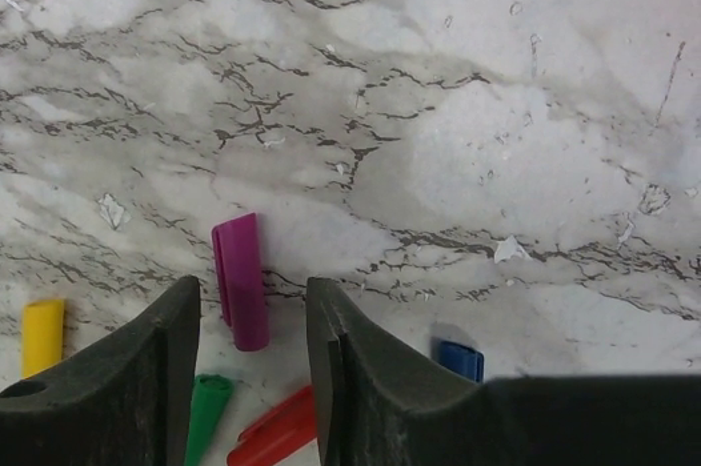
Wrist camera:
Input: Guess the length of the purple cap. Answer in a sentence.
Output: The physical length of the purple cap comes to roughly 4.0 centimetres.
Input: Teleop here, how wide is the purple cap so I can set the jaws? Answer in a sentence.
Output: The purple cap is approximately 1.4 centimetres in width.
